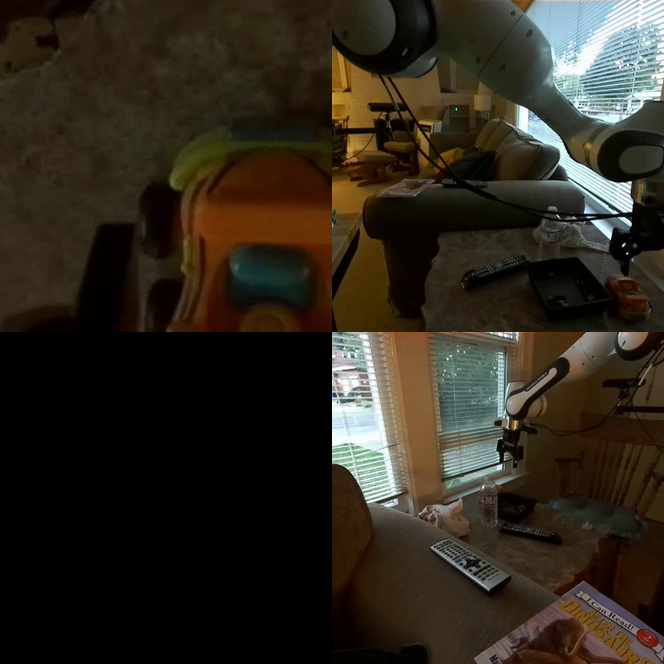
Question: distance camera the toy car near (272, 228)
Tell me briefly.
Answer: Looks like 10.4 inches.

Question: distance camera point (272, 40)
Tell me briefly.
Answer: Looks like 12.0 inches.

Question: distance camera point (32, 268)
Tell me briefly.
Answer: Looks like 14.0 inches.

